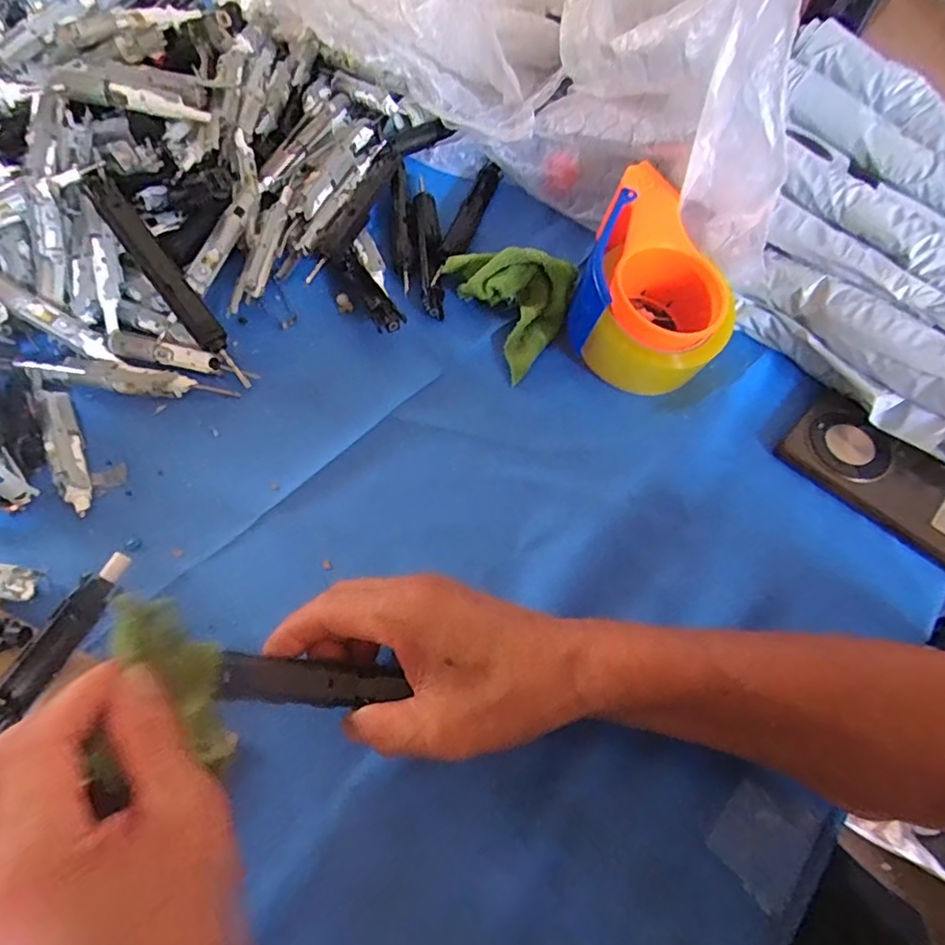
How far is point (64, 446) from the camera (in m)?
0.361
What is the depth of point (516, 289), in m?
0.406
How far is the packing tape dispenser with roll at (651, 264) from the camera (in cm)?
41.4
